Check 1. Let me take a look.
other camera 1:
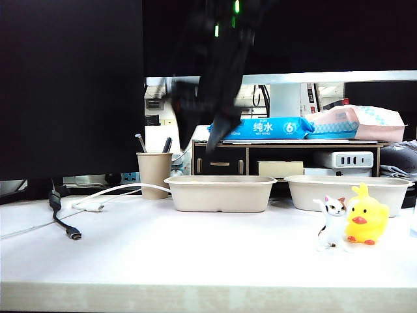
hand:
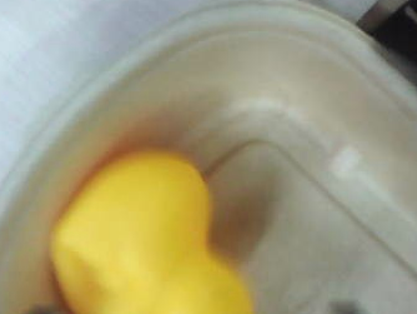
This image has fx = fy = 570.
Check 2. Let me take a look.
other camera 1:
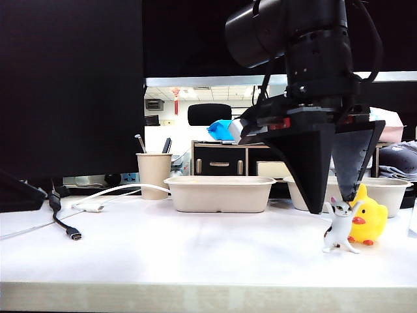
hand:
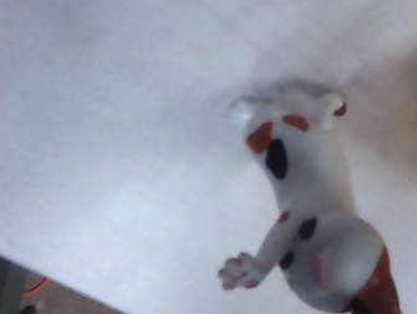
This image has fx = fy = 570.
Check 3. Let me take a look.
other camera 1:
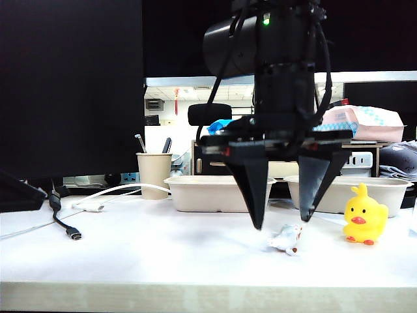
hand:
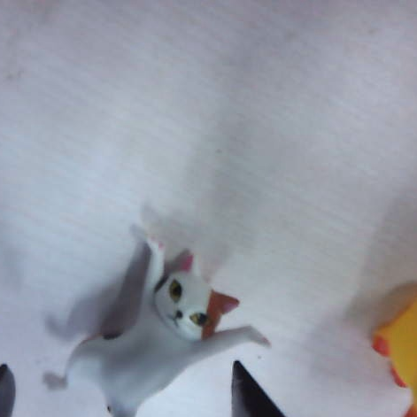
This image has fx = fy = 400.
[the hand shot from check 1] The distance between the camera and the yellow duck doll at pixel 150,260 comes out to 5.2 inches.
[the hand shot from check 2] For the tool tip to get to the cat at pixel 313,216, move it 0.8 inches right, 0.2 inches up and 0.6 inches forward.
